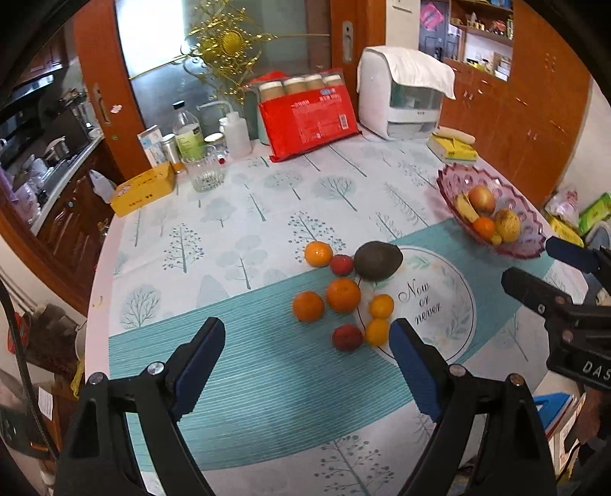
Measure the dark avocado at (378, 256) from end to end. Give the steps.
Physical size ≈ 5.6 cm
Edge pixels: (373, 282), (381, 241)
Apparent size = √((381 − 373)² + (282 − 241)²) = 42 px
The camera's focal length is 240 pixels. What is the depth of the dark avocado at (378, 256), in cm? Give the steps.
Depth = focal length × physical size / apparent size = 240 × 5.6 / 42 = 32.0 cm
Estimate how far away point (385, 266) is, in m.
0.30
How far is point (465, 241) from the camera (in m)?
0.38
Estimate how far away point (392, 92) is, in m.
0.48
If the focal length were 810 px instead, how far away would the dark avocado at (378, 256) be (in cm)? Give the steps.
Depth = focal length × physical size / apparent size = 810 × 5.6 / 42 = 108.0 cm
